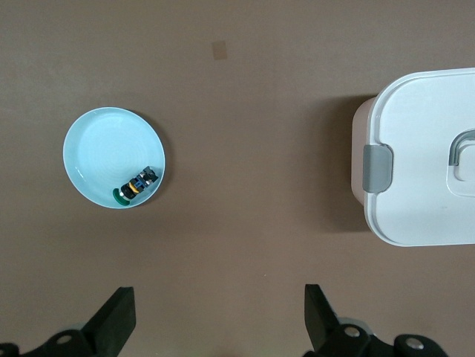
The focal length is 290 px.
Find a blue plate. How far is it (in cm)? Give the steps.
Location: (111, 144)
Opposite edges: (76, 120), (151, 195)
Size in the image = sqrt((151 - 76)**2 + (195 - 120)**2) = 106 px
True size ~ 18.5 cm
Distance = focal length * true size / size in the image = 290 * 18.5 / 106 = 50.6 cm
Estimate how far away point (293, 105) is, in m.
0.512
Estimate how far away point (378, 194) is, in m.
0.387
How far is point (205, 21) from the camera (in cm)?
48.2
